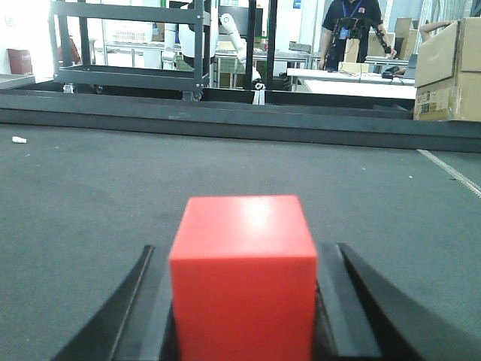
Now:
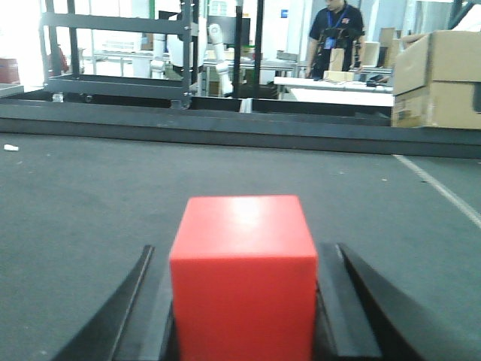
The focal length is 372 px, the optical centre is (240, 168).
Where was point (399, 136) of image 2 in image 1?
[424, 130]
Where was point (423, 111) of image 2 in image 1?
[450, 104]
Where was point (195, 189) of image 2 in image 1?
[208, 185]
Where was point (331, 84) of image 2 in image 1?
[345, 76]
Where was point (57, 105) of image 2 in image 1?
[67, 96]
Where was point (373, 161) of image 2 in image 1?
[396, 156]
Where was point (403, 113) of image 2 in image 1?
[428, 105]
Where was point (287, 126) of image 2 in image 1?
[305, 119]
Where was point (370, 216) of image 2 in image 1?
[398, 216]
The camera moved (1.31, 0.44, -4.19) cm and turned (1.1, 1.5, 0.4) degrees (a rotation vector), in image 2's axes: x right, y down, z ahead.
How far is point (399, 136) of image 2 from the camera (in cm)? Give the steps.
In image 1: (424, 130)
Lens distortion: small
Without the rotation = (424, 130) rotated by (-1.1, -1.5, -0.4) degrees = (411, 136)
Disparity in x = 411 - 399 = 12 px
Pixels from centre = 411 - 240 = 171 px
Depth = (focal length · move right - pixels from centre · move ahead) / disparity = (372 · 1.31 - 171 · (-4.19)) / 12 = (487.32 - (-716.49)) / 12 = 1203.81 / 12 = 100.3 cm
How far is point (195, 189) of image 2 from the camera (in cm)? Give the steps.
In image 1: (208, 185)
Lens distortion: small
Without the rotation = (208, 185) rotated by (-1.1, -1.5, -0.4) degrees = (198, 192)
Disparity in x = 198 - 195 = 3 px, too small to triangulate
Depth by eye ≈ 74.2 cm
